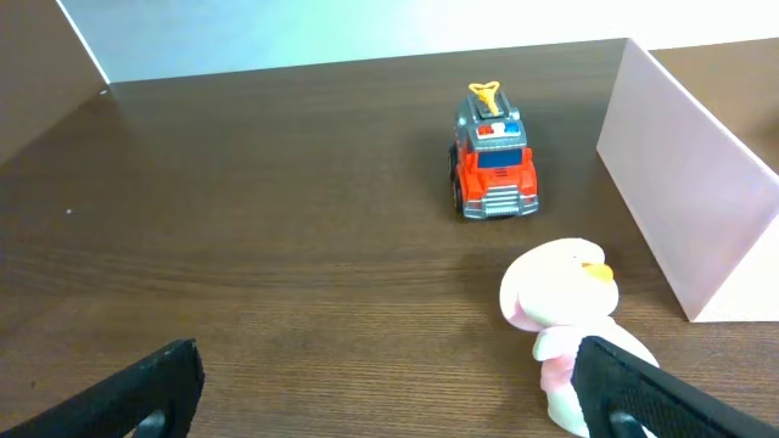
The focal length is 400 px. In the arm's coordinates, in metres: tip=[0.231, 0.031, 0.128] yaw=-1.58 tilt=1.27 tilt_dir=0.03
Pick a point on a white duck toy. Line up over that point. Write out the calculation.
White duck toy: at (558, 286)
Where the gripper would land: below the image
Error right in the image ≈ 0.081 m
Error up in the image ≈ 0.086 m
Image right, in the arm's axes = (cos(yaw), sin(yaw)) = (cos(-1.58), sin(-1.58)) = (-0.009, -1.000)
Image up, in the arm's axes = (-sin(yaw), cos(yaw)) = (1.000, -0.009)
Move = error right × image right + error up × image up = 0.081 × (-0.009, -1.000) + 0.086 × (1.000, -0.009) = (0.085, -0.082) m
New position = tip + move = (0.231, 0.031) + (0.085, -0.082) = (0.316, -0.051) m
Distance to move = √(0.085² + (-0.082)²) = 0.118 m
Already lined up (within 0.02 m)? 0.118 ≥ 0.02, so no
